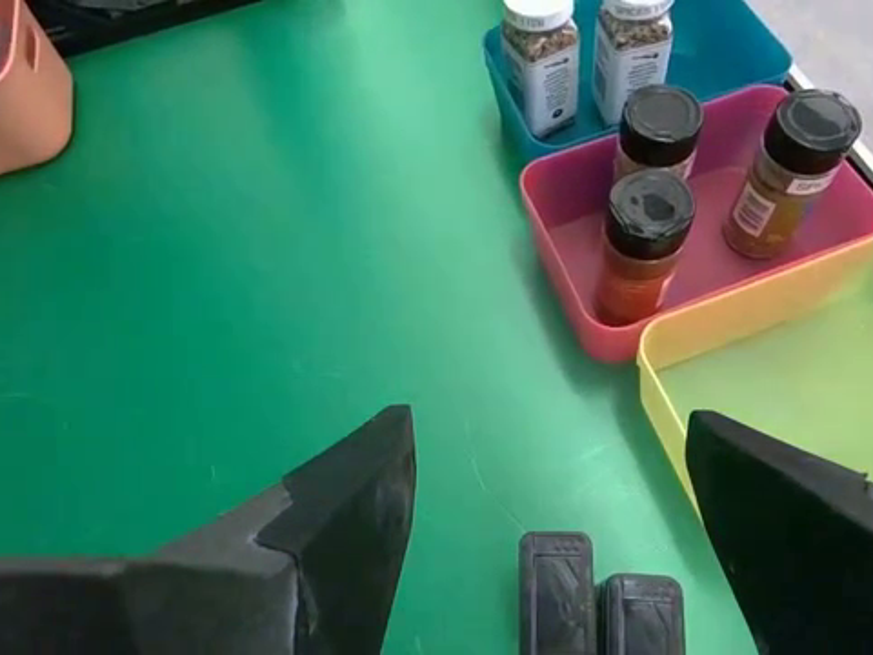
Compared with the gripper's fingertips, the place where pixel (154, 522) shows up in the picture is lower.
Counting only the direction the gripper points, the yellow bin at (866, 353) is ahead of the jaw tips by 24.0 cm.
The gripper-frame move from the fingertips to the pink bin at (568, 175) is 3.2 cm to the right, 1.6 cm up and 29.9 cm forward.
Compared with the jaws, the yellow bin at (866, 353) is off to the right.
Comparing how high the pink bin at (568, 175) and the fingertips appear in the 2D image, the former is higher.
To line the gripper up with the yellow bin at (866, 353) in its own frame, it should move 21.5 cm to the right and 8.4 cm down.
